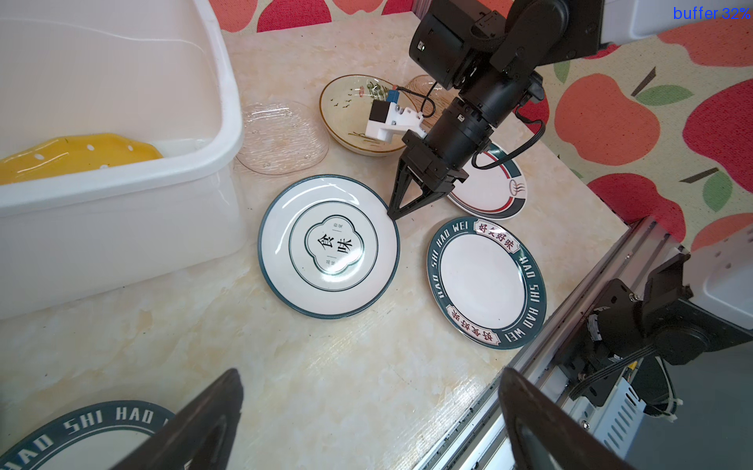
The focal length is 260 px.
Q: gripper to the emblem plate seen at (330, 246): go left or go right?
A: The emblem plate seen at (330, 246)? left.
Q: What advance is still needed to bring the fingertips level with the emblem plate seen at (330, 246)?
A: Estimated 0.253 m.
